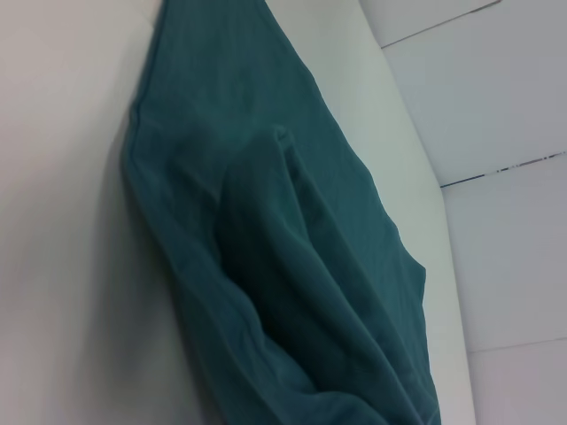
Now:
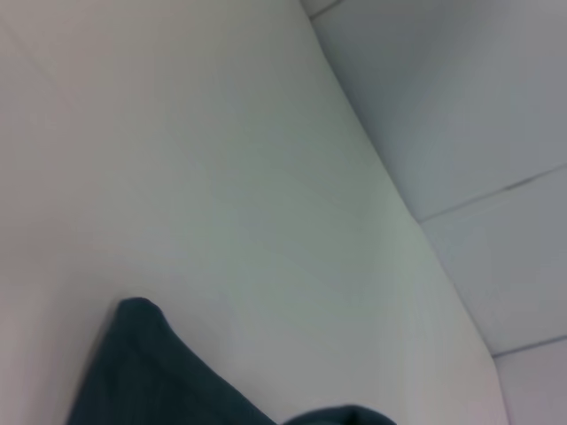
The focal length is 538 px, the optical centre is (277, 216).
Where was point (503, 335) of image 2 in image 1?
[453, 166]
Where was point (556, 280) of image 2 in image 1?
[510, 110]
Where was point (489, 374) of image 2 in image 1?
[437, 201]
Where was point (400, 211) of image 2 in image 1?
[365, 33]
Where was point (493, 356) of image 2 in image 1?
[441, 186]
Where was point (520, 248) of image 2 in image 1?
[480, 77]
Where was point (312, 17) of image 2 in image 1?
out of view
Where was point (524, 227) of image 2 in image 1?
[487, 54]
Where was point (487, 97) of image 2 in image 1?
out of view
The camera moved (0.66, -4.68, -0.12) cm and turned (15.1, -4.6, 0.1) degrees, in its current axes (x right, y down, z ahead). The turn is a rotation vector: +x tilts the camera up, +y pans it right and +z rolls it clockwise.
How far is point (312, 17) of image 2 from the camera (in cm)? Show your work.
Match in image 1: out of view, so can't triangulate
Depth ≈ 77.6 cm
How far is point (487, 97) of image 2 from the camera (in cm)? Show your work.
Match in image 1: out of view, so can't triangulate
Depth ≈ 77.2 cm
